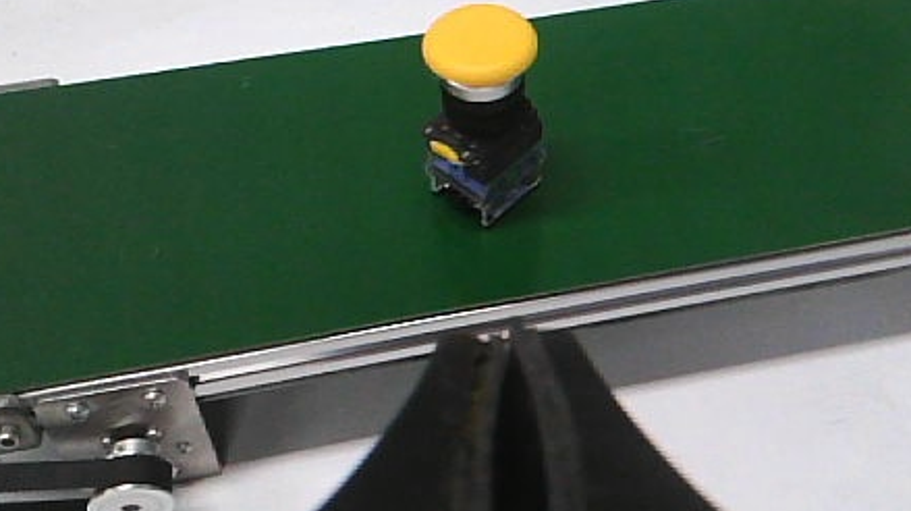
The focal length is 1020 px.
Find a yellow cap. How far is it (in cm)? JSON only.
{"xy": [478, 44], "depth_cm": 31.9}
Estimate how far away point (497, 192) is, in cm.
35.9
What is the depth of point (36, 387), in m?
0.331
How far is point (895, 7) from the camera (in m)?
0.455
